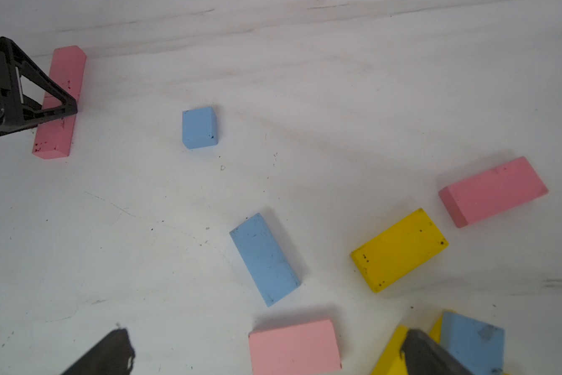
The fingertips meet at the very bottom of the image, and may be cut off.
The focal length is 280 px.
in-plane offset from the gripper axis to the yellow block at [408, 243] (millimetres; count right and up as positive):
[103, -35]
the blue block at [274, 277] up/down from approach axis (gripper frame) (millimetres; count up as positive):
-59
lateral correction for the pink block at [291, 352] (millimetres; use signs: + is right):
18
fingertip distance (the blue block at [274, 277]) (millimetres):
114
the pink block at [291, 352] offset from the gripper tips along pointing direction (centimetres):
6
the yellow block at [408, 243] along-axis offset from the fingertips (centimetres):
10
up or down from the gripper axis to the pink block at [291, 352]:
down
